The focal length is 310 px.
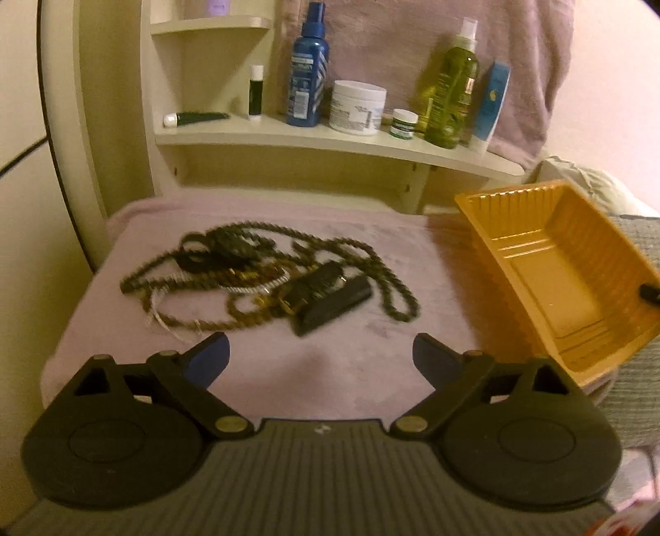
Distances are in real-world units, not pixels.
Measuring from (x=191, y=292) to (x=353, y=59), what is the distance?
306 mm

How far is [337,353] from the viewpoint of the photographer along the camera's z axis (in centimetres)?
22.3

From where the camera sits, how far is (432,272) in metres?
0.305

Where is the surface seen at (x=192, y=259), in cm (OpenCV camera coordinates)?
(-11.6, -0.1, 25.8)

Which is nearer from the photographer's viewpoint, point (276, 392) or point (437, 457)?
point (437, 457)

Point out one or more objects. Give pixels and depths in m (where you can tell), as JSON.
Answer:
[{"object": "tilted orange plastic tray", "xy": [536, 264], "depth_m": 0.310}, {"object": "tangled rope necklaces", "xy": [256, 280]}]

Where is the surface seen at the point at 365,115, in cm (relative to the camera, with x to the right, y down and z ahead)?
(4.6, -15.6, 30.4)

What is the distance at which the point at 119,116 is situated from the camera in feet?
1.110

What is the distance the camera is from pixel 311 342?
22.8 cm

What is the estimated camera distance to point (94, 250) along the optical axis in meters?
0.435

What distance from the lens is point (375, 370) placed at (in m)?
0.215

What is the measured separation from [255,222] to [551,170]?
0.499m

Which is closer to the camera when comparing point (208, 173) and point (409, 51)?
point (409, 51)

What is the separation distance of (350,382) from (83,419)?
0.182 m

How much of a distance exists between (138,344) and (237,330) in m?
0.081

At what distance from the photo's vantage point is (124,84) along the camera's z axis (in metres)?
0.308

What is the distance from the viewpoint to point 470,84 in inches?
11.38

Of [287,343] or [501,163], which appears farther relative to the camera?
[501,163]
